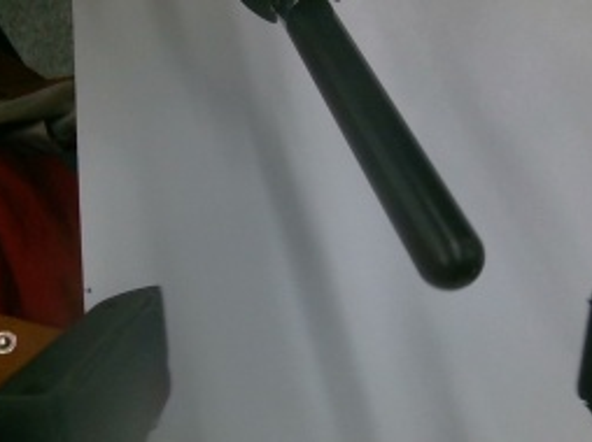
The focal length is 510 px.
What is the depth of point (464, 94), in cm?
20.3
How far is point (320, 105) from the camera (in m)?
0.21
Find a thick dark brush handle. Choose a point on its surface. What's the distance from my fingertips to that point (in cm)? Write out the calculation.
Where the fingertips would meet: at (367, 307), depth: about 11.2 cm
Thick dark brush handle: at (444, 245), depth: about 8.2 cm
Forward = object depth - fingertip depth = 8.2 - 11.2 = -3.0 cm
Right of the fingertips: about 1.0 cm
Down from the fingertips: about -1.2 cm
Distance = sqrt(forward^2 + right^2 + down^2) = sqrt((-3.0)^2 + 1.0^2 + (-1.2)^2) = 3.4 cm
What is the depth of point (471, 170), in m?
0.19
